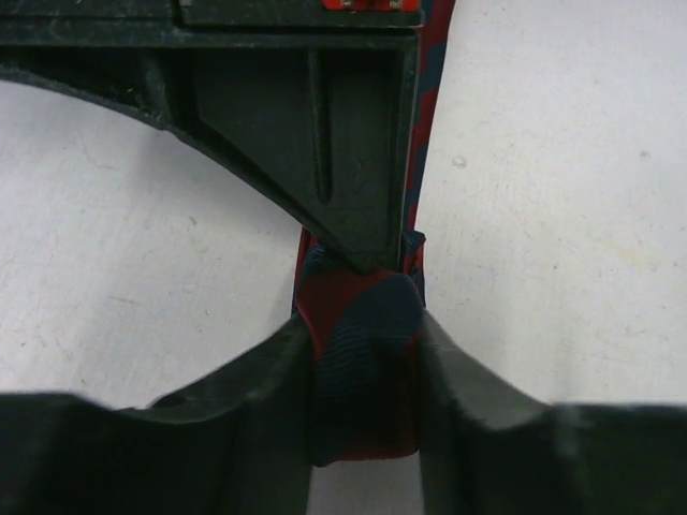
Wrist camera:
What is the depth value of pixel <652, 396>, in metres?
Around 0.160 metres.

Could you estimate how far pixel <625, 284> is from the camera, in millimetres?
About 175 millimetres from the camera.

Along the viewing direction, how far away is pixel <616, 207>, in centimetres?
It's roughly 18.7 centimetres from the lens.

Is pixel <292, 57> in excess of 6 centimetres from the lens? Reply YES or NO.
YES

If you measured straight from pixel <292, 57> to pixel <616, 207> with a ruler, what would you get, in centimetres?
15.0 centimetres or so.

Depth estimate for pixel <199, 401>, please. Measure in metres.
Estimated at 0.074 metres.

